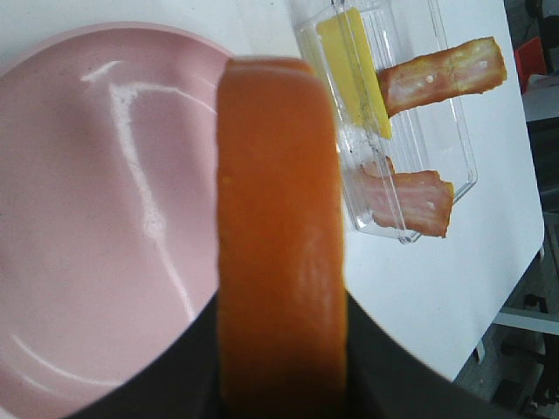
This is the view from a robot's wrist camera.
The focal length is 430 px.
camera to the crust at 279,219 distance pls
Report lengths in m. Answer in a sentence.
The depth is 0.065 m.
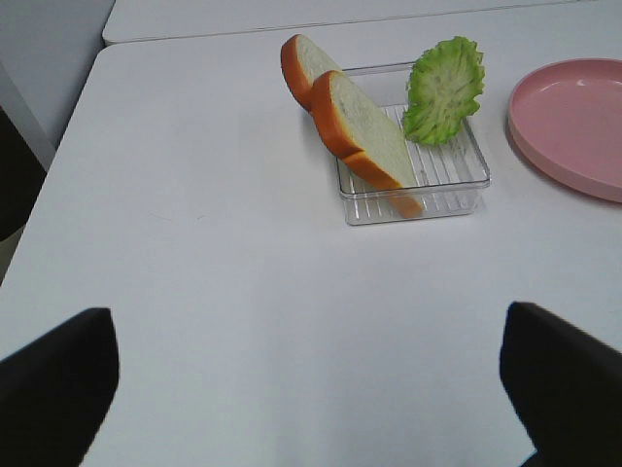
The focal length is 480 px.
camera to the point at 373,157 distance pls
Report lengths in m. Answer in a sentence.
The depth is 0.399 m.
